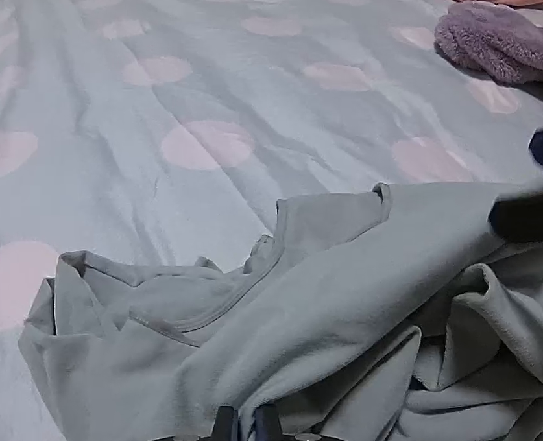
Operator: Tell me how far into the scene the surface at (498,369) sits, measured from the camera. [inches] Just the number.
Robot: 7.6
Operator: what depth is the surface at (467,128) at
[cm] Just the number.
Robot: 44.3
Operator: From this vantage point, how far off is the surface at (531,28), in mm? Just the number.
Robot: 554
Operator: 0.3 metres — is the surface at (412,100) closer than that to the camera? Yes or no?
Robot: no
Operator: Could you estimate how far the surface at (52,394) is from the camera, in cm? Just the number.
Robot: 19.4
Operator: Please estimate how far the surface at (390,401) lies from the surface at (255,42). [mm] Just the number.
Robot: 463
